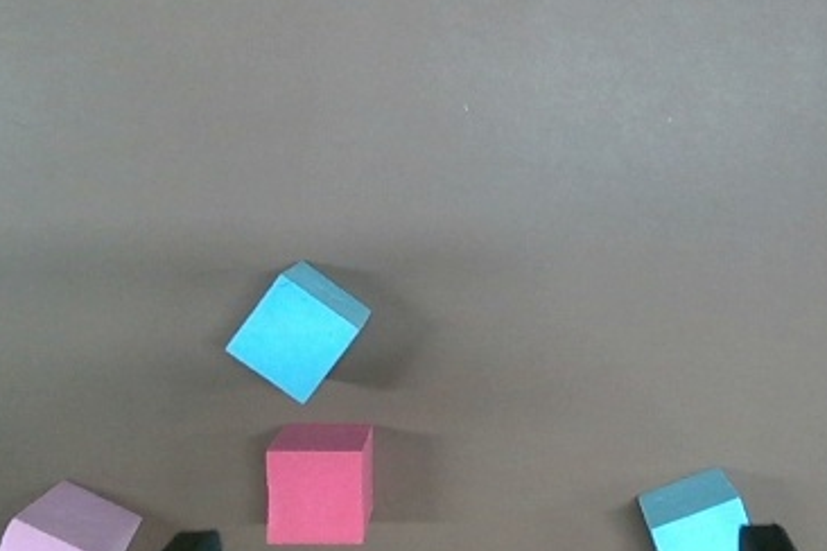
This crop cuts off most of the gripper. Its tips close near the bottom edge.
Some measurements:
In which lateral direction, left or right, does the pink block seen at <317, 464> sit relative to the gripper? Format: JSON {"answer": "left"}
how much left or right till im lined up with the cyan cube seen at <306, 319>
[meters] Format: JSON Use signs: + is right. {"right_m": -0.128}
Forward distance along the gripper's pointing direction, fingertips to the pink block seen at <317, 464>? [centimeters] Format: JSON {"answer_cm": 36.6}
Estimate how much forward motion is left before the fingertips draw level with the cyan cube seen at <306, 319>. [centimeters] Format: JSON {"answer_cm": 36.5}
